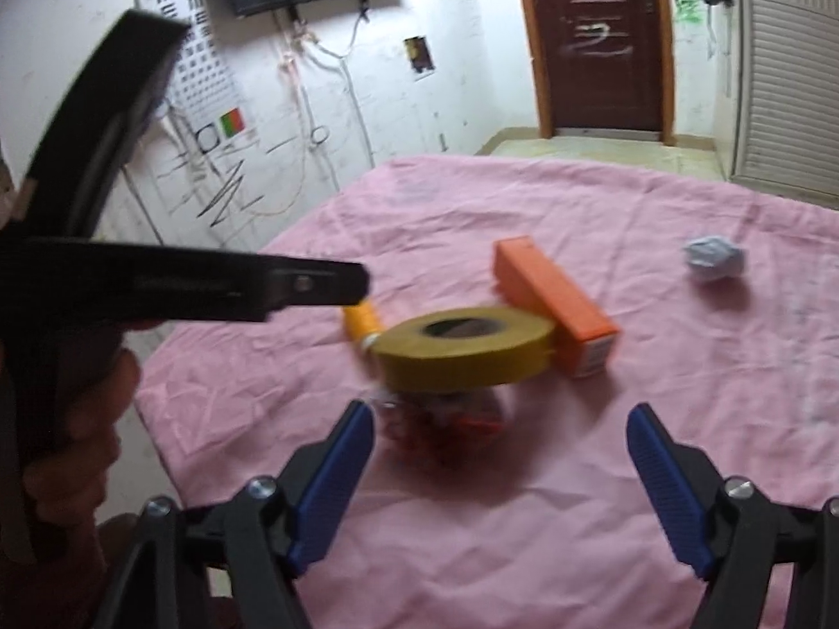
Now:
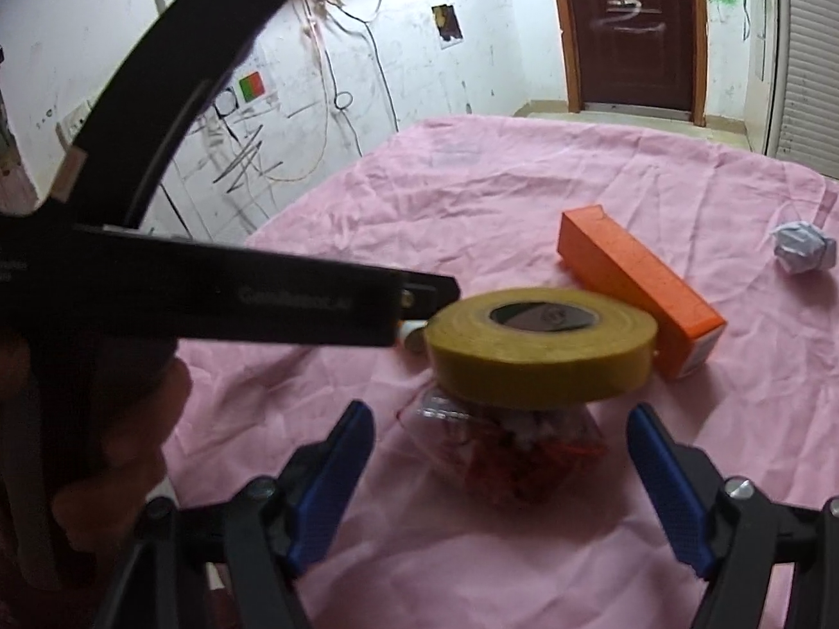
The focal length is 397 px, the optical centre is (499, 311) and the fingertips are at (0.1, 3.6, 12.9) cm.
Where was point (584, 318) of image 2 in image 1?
[497, 327]
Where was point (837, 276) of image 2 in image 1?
[752, 282]
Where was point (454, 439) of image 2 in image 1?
[393, 421]
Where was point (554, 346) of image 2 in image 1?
[456, 346]
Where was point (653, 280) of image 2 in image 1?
[561, 296]
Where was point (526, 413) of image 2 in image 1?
[436, 396]
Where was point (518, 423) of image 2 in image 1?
[434, 405]
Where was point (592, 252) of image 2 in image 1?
[514, 276]
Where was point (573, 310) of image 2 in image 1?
[490, 323]
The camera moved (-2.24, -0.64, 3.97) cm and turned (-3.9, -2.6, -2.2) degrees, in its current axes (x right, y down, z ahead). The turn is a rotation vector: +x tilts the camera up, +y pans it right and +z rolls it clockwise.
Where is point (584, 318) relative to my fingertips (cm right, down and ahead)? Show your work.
Same point in image 1: (497, 327)
Lens distortion: small
With the camera's turn undone = (497, 327) rotated by (3.9, 2.6, 2.2) degrees = (515, 300)
Disparity in x = 515 − 584 = -69 px
Pixels from centre = 515 − 499 = 16 px
Depth = (focal length × move right − pixels from centre × move ahead) ÷ disparity = (397 × (-2.24) − 16 × 3.97) ÷ (-69) = (-889.28 − 63.52) ÷ (-69) = -952.8 ÷ (-69) = 13.8 cm
Right of the camera = (x − centre x) × depth ÷ focal length = (584 − 499) × 13.8 ÷ 397 = 3.0 cm
Down from the camera = (y − centre y) × depth ÷ focal length = (318 − 311) × 13.8 ÷ 397 = 0.2 cm
From the fingertips = (right, down, depth) − fingertips = (3.0, 0.2, 13.8) − (0.1, 3.6, 12.9) = (2.9, -3.4, 0.9) cm
Between the fingers? no
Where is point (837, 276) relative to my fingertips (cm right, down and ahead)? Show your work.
Same point in image 1: (752, 282)
Lens distortion: too large to triangulate
Depth by eye ≈ 16.0 cm
Right of the camera ≈ 18.8 cm
Down from the camera ≈ -1.9 cm
From the fingertips = (right, down, depth) − fingertips = (18.8, -1.9, 16.0) − (0.1, 3.6, 12.9) = (18.7, -5.5, 3.1) cm
Between the fingers? no
